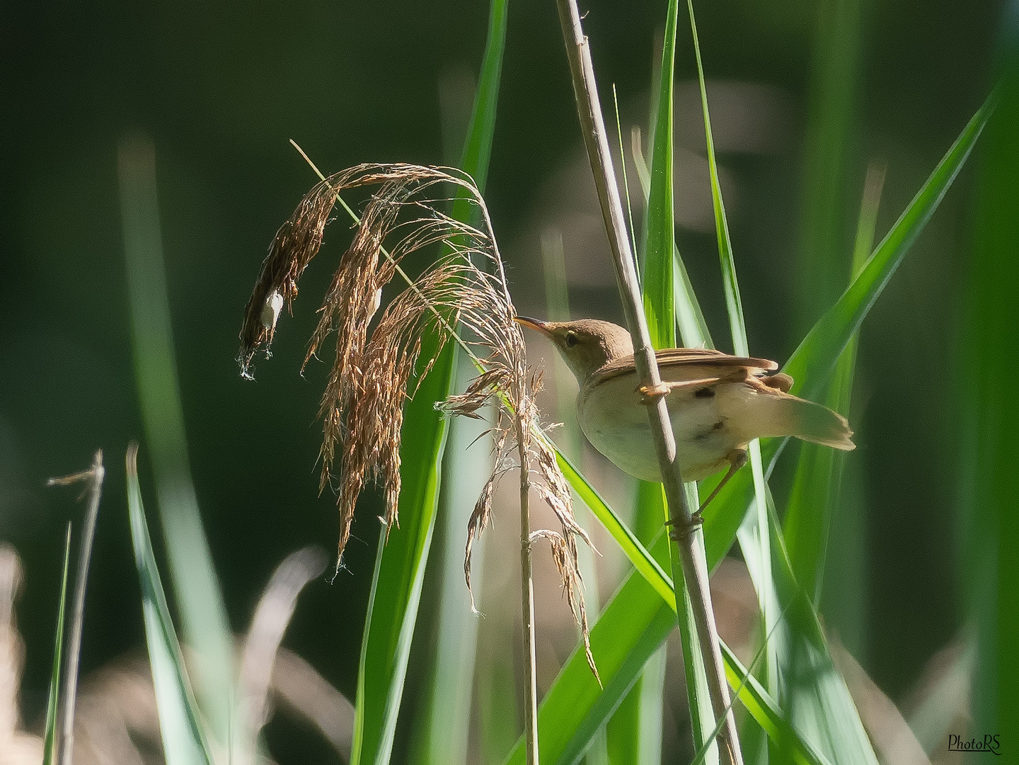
Estimate depth: the small brown bird. (in inches)
19.3 inches

Depth estimate for the spot at (742,418), please. (in inches)
18.0 inches

Give me the depth of the spot at (370,349). (in inches)
16.9 inches

How long would a straight line from the small brown bird at (694,402) to the spot at (779,574) be, in inches?
3.2 inches

Camera distance of the spot at (779,574), in inches?
16.9 inches

